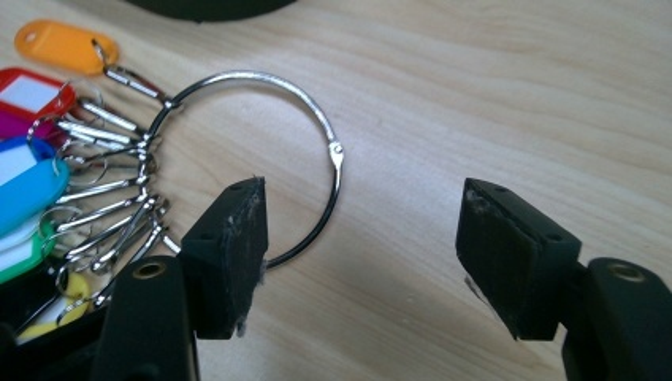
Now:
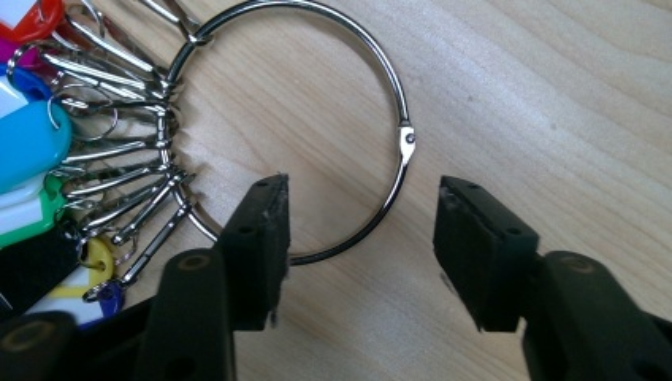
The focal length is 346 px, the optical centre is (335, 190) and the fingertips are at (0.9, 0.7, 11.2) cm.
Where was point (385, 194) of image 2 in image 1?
[327, 200]
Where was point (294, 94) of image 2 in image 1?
[246, 136]
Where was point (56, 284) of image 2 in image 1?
[31, 322]
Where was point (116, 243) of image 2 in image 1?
[95, 271]
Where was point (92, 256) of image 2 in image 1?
[72, 287]
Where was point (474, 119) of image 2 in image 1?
[387, 134]
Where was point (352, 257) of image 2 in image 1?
[310, 260]
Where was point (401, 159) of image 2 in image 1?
[335, 168]
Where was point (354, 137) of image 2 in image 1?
[295, 160]
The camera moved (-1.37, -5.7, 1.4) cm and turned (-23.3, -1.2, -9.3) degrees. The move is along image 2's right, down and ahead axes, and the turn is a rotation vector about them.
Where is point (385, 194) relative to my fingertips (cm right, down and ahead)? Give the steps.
Match in image 1: (327, 200)
Lens distortion: small
Corrected for the turn = (327, 200) rotated by (23.3, 1.2, 9.3) degrees = (344, 52)
Disparity in y = 52 - 194 = -142 px
Pixels from centre = 52 - 190 = -138 px
Depth = (focal length * move down - pixels from centre * move ahead) / disparity = (346 * (-5.7) - (-138) * 1.4) / (-142) = (-1972.2 - (-193.2)) / (-142) = -1779 / (-142) = 12.5 cm
Right of the camera = (x - centre x) * depth / focal length = (385 - 335) * 12.5 / 346 = 1.8 cm
Down from the camera = (y - centre y) * depth / focal length = (194 - 190) * 12.5 / 346 = 0.1 cm
From the fingertips = (right, down, depth) - fingertips = (1.8, 0.1, 12.5) - (0.9, 0.7, 11.2) = (0.9, -0.6, 1.3) cm
Would the fingertips close on that exact spot? maybe
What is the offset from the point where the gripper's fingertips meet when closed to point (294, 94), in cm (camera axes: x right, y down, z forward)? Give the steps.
Match in image 1: (246, 136)
Lens distortion: small
Corrected for the turn = (246, 136) rotated by (23.3, 1.2, 9.3) degrees = (263, -43)
Disparity in y = -43 - 94 = -137 px
Pixels from centre = -43 - 190 = -233 px
Depth = (focal length * move down - pixels from centre * move ahead) / disparity = (346 * (-5.7) - (-233) * 1.4) / (-137) = (-1972.2 - (-326.2)) / (-137) = -1646 / (-137) = 12.0 cm
Right of the camera = (x - centre x) * depth / focal length = (294 - 335) * 12.0 / 346 = -1.4 cm
Down from the camera = (y - centre y) * depth / focal length = (94 - 190) * 12.0 / 346 = -3.3 cm
From the fingertips = (right, down, depth) - fingertips = (-1.4, -3.3, 12.0) - (0.9, 0.7, 11.2) = (-2.3, -4.0, 0.8) cm
Would the fingertips close on that exact spot? no
